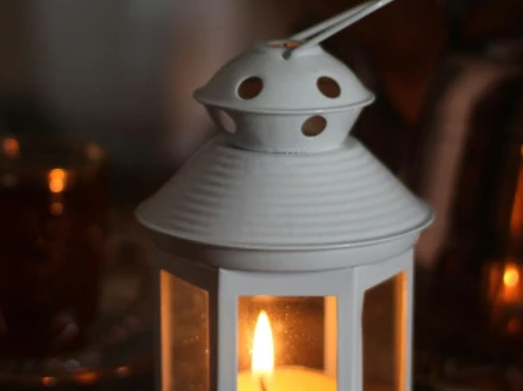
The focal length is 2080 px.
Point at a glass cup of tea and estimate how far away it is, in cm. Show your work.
Position in the image: (29, 243)
Edges: (24, 358), (35, 139)
Span in the image = √((35 − 24)² + (358 − 139)²) = 219 px
Real span ≈ 7.5 cm
Depth = focal length × real span ÷ span in the image = 2080 × 7.5 ÷ 219 = 71.2 cm
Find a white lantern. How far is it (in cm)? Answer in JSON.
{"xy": [283, 306], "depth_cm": 60.1}
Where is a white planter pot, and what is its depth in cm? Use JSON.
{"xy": [114, 37], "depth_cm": 96.9}
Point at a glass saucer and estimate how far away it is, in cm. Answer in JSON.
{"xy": [15, 380], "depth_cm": 68.2}
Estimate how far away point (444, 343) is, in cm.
72.0
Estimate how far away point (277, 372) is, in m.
0.61
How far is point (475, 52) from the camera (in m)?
0.72
